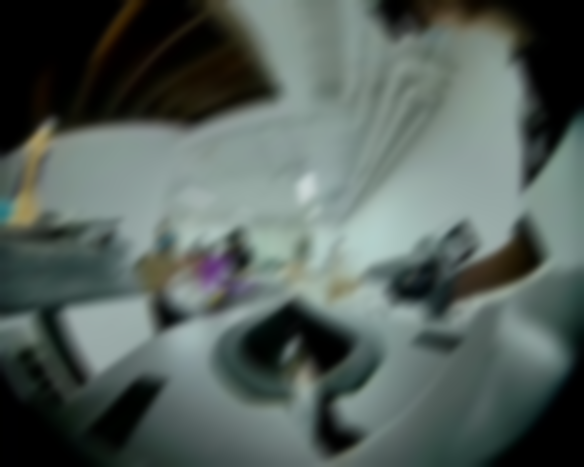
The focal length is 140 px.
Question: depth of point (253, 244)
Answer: 5.34 metres

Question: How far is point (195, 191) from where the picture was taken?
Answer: 3.69 metres

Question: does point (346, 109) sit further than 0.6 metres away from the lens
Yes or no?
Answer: yes

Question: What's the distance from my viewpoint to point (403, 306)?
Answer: 1.28 metres

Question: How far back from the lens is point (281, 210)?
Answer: 5.18 metres

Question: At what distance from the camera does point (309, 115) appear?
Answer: 1.12 metres

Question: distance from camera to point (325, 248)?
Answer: 5.03 metres

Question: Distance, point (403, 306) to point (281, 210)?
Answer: 4.61 metres

